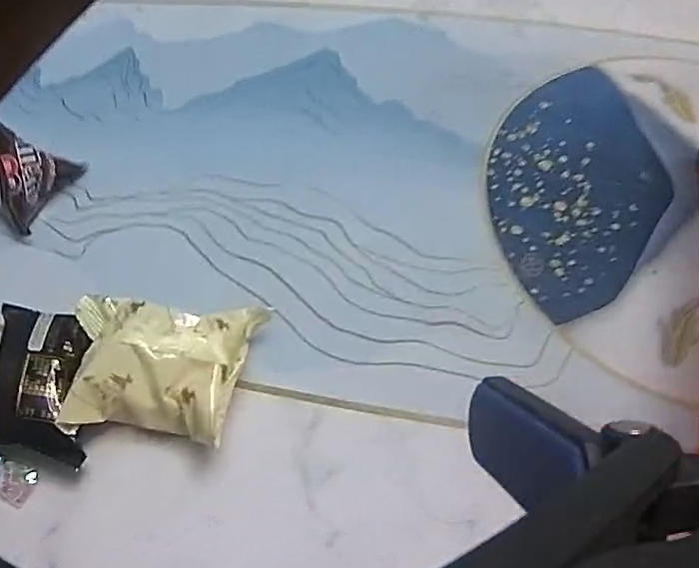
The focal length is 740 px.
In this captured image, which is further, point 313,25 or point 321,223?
point 313,25

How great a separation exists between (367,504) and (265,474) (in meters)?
0.041

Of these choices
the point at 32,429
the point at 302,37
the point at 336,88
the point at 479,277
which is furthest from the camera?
the point at 302,37

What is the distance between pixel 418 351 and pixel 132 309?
0.388ft

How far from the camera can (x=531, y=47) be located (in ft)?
1.443

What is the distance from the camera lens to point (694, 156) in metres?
0.374

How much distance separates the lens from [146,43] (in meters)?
0.467

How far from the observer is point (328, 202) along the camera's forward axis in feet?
1.205

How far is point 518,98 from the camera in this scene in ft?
1.343

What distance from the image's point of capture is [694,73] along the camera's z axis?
41.7cm

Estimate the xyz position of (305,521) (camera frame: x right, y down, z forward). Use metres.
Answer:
(-0.014, 0.088, 0.267)

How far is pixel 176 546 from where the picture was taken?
0.856 ft

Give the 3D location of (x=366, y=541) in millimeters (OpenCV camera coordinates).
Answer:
(8, 94, 261)

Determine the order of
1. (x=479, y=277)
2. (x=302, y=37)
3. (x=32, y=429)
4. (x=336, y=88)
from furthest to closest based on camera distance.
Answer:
(x=302, y=37) → (x=336, y=88) → (x=479, y=277) → (x=32, y=429)

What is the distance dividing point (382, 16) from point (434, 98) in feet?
0.307

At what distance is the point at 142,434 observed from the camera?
290 mm

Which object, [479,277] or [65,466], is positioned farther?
[479,277]

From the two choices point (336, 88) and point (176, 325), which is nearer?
point (176, 325)

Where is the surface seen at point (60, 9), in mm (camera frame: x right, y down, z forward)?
(-819, -786, 1921)

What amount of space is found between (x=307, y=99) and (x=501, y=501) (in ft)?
0.833

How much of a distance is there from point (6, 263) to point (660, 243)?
0.326 meters

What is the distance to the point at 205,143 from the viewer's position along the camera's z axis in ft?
1.314

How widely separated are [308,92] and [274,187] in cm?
7.9
